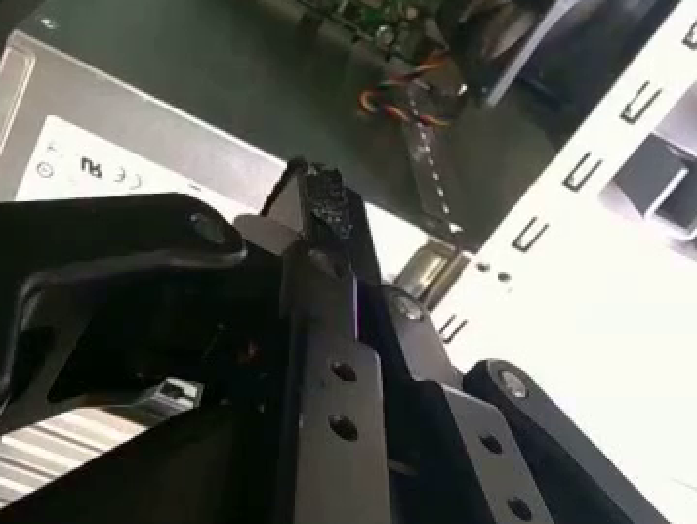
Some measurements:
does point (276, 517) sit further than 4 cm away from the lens Yes
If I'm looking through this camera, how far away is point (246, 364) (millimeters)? Roughly 104 mm.
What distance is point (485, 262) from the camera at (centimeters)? Depth: 22.1 cm.
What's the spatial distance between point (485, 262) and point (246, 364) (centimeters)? Approximately 12.9 cm.
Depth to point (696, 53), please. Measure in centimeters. That's 19.0 cm.
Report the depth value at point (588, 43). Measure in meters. About 0.205 m from the camera.
